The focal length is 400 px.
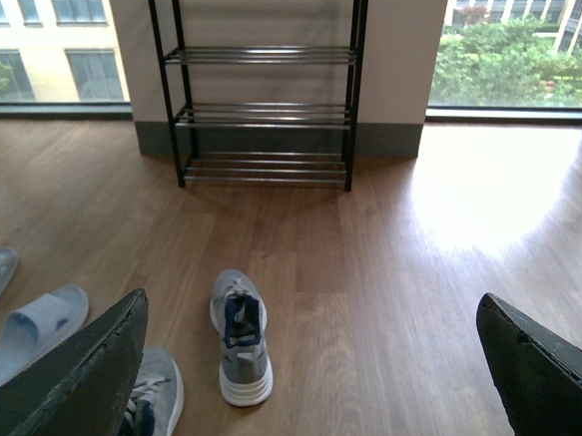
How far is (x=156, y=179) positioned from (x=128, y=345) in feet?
3.91

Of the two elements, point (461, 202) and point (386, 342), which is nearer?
point (386, 342)

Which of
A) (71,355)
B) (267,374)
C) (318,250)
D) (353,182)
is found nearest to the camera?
(71,355)

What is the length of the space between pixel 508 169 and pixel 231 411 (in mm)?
1109

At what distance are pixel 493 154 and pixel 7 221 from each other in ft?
4.87

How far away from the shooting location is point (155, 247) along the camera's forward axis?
0.92m

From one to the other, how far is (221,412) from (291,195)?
649 mm

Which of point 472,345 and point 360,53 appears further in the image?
point 360,53

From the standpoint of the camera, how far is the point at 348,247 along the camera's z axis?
0.93 metres

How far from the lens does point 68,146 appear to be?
1.42m

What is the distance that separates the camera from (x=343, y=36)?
1097mm

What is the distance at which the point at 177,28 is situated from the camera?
1.11 metres

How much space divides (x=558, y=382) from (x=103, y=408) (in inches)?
3.44

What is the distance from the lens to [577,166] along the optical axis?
1270 mm

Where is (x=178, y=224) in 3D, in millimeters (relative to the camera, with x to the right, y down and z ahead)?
(-286, 17, 1001)

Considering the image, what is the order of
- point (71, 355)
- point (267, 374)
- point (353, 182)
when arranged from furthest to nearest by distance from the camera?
1. point (353, 182)
2. point (267, 374)
3. point (71, 355)

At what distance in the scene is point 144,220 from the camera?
101.9 centimetres

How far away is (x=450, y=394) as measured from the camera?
0.63 m

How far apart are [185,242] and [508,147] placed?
115.0 cm

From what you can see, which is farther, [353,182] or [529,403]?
[353,182]

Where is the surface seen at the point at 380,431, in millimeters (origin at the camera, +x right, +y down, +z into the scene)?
(130, 310, 579)

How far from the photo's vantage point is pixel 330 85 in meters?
1.20

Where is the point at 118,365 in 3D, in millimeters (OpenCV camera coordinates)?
(-36, 31, 83)
